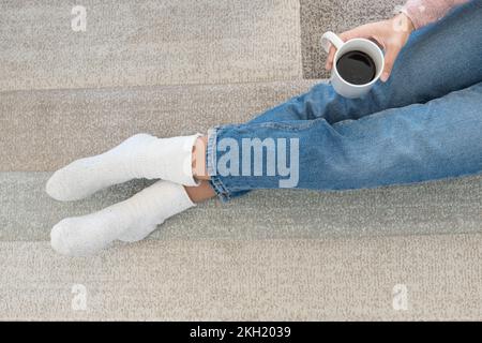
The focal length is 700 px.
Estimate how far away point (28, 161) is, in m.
1.525
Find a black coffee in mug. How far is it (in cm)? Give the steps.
Location: (357, 68)
Endpoints: (337, 61), (375, 74)
Apparent span = sqrt((375 - 337)^2 + (74 - 61)^2) = 40 px
True span ≈ 7.0 cm
Distance = focal length * true span / apparent span = 700 * 7.0 / 40 = 122.5 cm
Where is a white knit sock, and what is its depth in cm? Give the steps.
Location: (126, 166)
Endpoints: (46, 187), (192, 149)
Apparent span = sqrt((192 - 46)^2 + (187 - 149)^2) = 151 px
True span ≈ 29.9 cm
Distance = focal length * true span / apparent span = 700 * 29.9 / 151 = 138.6 cm
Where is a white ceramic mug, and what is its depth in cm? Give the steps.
Location: (343, 50)
Endpoints: (332, 32), (363, 94)
Apparent span = sqrt((363 - 332)^2 + (94 - 32)^2) = 69 px
True span ≈ 12.2 cm
Distance = focal length * true span / apparent span = 700 * 12.2 / 69 = 123.8 cm
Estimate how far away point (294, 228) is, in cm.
147.1
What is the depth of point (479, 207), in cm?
146.1
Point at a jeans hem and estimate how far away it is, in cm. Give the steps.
Location: (213, 166)
Endpoints: (209, 129), (221, 200)
Apparent span = sqrt((221 - 209)^2 + (200 - 129)^2) = 72 px
True span ≈ 14.1 cm
Distance = focal length * true span / apparent span = 700 * 14.1 / 72 = 137.1 cm
